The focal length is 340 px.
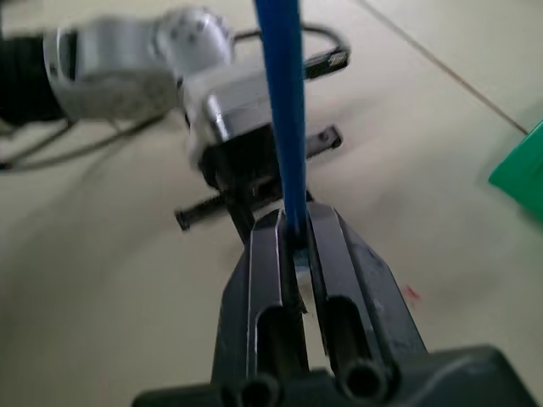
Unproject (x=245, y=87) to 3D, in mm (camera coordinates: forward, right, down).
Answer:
(173, -11, -60)

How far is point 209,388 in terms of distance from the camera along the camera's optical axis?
0.184ft

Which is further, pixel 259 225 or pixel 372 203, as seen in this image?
pixel 372 203

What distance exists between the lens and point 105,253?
239 mm

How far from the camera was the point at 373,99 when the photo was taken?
28.6 cm

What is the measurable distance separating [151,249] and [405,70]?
0.269m

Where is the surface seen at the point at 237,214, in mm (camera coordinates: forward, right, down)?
(200, -17, 7)

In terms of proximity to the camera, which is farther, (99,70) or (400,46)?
(400,46)

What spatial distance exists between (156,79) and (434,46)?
0.878 ft

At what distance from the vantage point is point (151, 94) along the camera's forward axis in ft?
0.739

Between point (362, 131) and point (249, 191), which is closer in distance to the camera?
point (249, 191)

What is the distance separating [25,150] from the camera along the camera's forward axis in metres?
0.290

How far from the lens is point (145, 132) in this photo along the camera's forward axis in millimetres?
293

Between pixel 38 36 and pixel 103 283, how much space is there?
0.547ft

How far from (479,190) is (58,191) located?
1.054 ft

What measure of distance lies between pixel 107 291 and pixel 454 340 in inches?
8.56

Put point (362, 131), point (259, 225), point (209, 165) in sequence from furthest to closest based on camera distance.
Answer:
1. point (362, 131)
2. point (209, 165)
3. point (259, 225)

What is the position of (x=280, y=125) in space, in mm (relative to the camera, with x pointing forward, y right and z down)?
(64, 3, -15)

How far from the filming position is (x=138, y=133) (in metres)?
0.294

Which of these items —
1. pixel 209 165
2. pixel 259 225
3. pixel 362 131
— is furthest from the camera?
pixel 362 131

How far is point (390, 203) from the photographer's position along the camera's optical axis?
0.232 meters

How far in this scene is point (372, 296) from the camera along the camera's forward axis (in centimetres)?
6.4

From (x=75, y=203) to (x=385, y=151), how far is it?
0.805 ft
